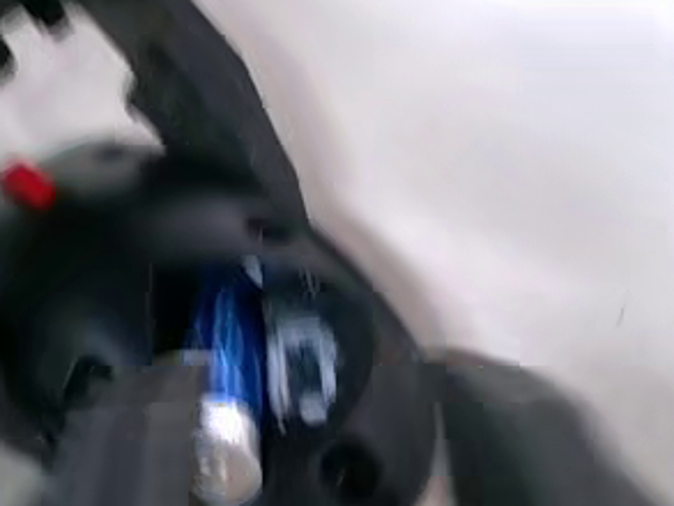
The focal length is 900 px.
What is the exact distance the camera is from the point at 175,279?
0.15m

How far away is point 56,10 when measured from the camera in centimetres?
18.6

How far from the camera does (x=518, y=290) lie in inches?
6.66

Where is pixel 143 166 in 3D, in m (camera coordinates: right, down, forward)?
(-0.036, -0.016, 0.166)

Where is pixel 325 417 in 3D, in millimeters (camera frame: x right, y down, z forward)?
(-2, 25, 139)

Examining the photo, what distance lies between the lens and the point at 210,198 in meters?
0.16

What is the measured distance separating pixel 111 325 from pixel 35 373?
0.02 m

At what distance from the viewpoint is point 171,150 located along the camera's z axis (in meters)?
0.17

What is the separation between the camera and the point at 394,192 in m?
0.19

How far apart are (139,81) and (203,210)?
0.137 ft

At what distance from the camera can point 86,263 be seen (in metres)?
0.15

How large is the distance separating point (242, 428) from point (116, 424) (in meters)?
0.05

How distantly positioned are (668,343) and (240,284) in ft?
0.24

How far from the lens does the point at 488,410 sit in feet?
0.26

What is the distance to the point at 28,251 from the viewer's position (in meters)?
0.15

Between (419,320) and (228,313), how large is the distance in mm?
40

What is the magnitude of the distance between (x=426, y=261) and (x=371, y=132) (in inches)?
1.41

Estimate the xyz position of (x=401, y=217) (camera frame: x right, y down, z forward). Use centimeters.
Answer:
(1.2, -0.7, 18.2)
